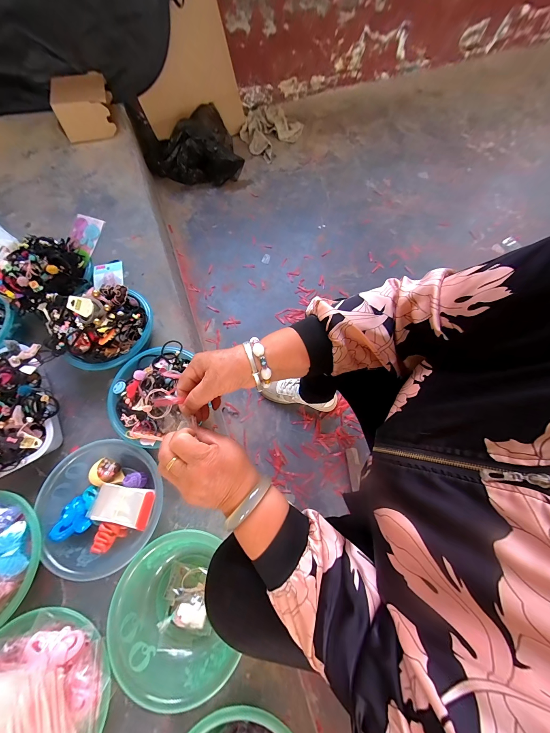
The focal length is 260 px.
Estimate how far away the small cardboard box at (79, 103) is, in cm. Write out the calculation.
Edges: (75, 75), (87, 142)
True size ≈ 26.6 cm
Size in pixels = √((87 − 75)² + (142 − 75)²) = 68 px
Distance = focal length × true size ÷ size in pixels = 260 × 26.6 ÷ 68 = 101.7 cm
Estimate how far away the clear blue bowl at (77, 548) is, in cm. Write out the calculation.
Edges: (99, 440), (98, 579)
True size ≈ 28.4 cm
Size in pixels = √((99 − 98)² + (579 − 440)²) = 139 px
Distance = focal length × true size ÷ size in pixels = 260 × 28.4 ÷ 139 = 53.1 cm
